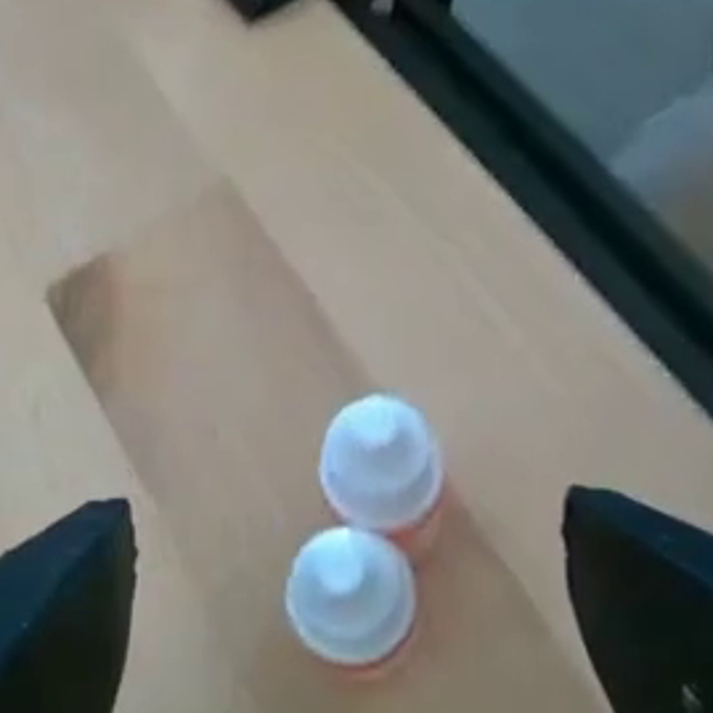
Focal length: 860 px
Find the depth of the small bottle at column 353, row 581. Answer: 10.6 centimetres
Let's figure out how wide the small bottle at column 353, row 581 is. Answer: 1.7 centimetres
